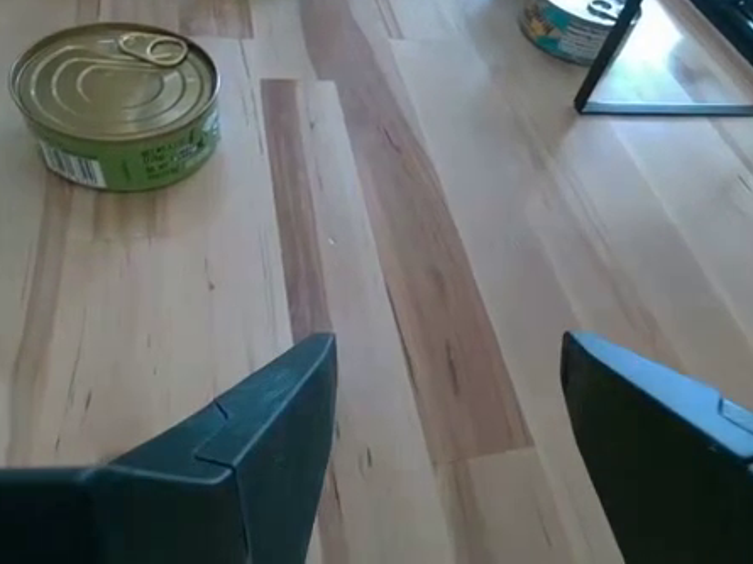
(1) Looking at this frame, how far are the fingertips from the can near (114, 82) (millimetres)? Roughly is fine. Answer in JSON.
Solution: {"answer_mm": 218}
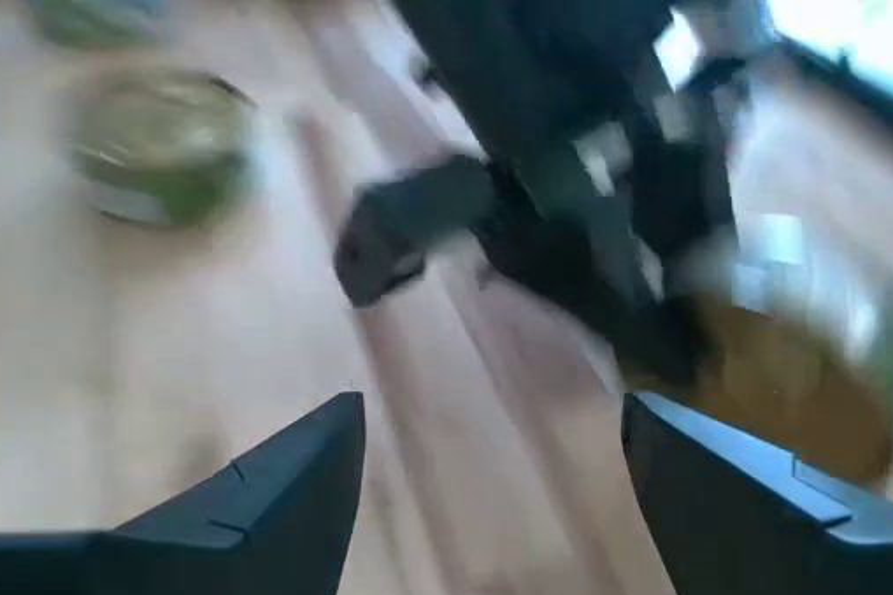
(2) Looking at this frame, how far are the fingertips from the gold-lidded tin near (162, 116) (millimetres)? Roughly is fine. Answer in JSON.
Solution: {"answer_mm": 241}
